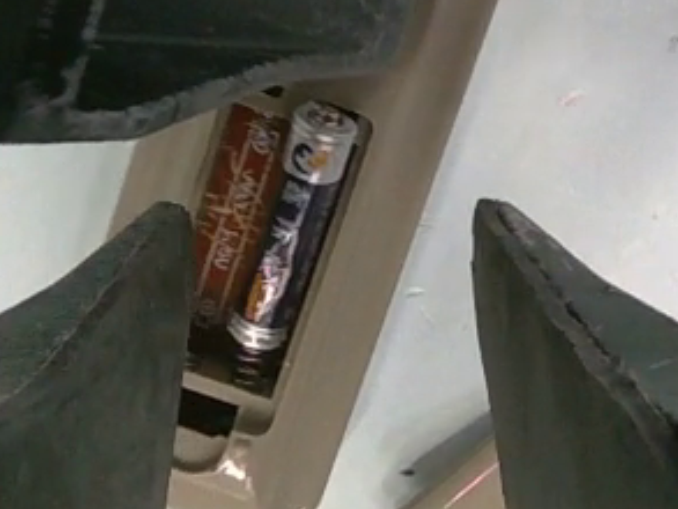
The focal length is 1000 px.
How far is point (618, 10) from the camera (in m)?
0.175
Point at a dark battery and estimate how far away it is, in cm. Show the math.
Position in the image: (322, 142)
Edge pixels: (246, 385), (333, 107)
Apparent size = sqrt((333 - 246)**2 + (385 - 107)**2) = 291 px
True size ~ 4.9 cm
Depth = focal length * true size / apparent size = 1000 * 4.9 / 291 = 16.8 cm
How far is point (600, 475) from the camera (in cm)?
7.8
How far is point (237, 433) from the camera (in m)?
0.165
